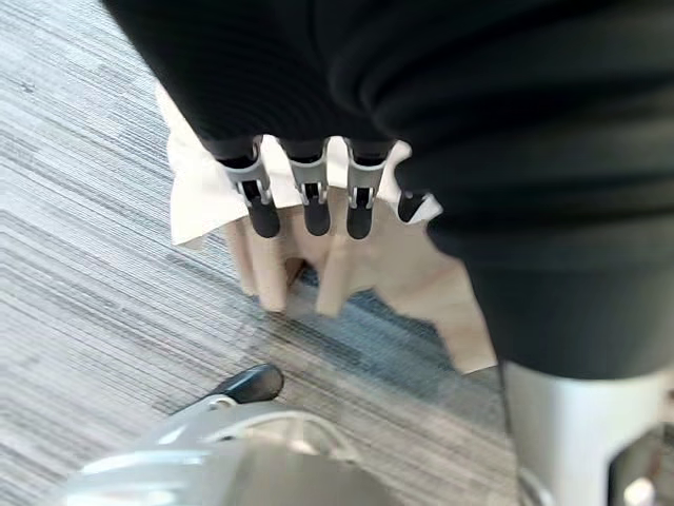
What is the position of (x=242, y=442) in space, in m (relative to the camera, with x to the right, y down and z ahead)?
(-0.076, 0.132, 0.236)

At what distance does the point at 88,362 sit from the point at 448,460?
0.595 meters

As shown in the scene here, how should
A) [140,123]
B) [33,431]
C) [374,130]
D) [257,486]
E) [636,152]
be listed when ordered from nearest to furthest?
[636,152] < [374,130] < [257,486] < [33,431] < [140,123]

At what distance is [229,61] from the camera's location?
2.53 inches

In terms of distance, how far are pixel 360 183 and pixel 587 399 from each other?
0.369 feet

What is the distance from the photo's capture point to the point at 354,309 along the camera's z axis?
565 mm

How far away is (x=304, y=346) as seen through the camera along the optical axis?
540 mm

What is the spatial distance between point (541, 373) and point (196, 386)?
21.54 inches

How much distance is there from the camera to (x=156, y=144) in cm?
57.4

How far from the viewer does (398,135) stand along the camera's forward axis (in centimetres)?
6.4

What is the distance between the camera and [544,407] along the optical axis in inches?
2.67

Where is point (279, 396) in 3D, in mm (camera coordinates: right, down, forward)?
(-107, 217, 517)

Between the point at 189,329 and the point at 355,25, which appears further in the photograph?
the point at 189,329

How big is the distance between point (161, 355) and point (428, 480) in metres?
0.473

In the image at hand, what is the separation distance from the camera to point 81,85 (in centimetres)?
57.5

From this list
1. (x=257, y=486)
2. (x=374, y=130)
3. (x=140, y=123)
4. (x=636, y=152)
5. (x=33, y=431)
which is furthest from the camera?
(x=140, y=123)

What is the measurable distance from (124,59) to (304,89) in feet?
2.451

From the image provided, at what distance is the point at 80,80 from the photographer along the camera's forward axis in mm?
577

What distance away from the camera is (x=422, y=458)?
52.3 cm

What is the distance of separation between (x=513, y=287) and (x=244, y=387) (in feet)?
1.464

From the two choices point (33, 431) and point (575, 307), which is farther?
point (33, 431)

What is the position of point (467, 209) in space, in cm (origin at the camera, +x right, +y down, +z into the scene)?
(2.3, -1.0, 6.1)

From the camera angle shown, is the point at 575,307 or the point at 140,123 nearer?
the point at 575,307
